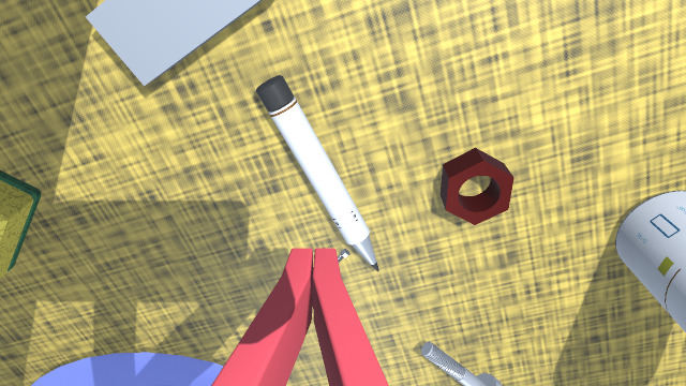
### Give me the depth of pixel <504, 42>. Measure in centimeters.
20.6 centimeters

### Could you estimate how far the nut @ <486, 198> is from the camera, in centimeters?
23.6 centimeters

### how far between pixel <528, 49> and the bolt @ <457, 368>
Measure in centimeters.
19.8 centimeters

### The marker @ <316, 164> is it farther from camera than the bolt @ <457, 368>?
Nope

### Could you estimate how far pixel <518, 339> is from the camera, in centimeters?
29.4 centimeters

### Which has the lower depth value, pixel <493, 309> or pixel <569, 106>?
Pixel <569, 106>

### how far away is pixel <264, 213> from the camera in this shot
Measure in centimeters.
25.2 centimeters

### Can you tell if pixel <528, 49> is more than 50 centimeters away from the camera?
Nope

